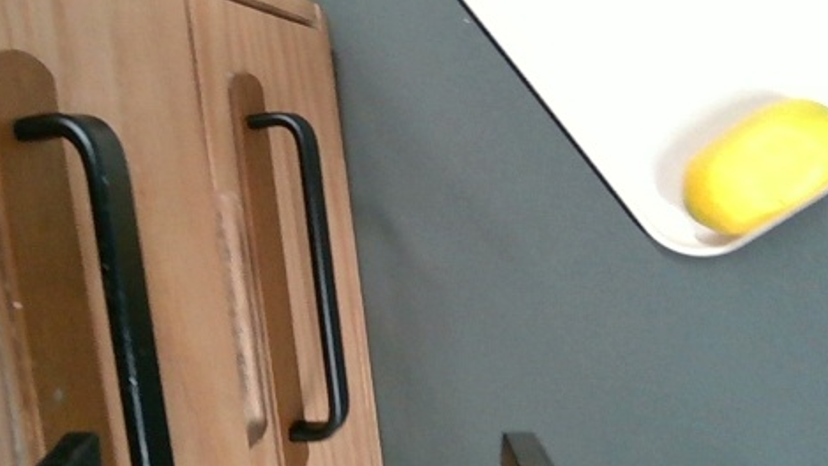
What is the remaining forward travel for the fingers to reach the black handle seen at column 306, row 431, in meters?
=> 0.185 m
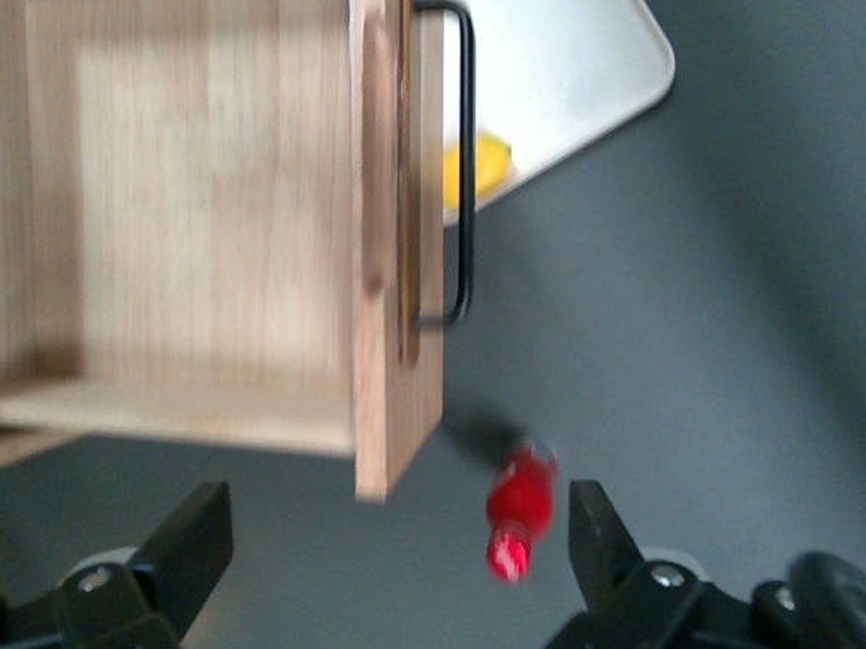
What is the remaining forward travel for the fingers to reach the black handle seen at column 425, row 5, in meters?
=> 0.138 m
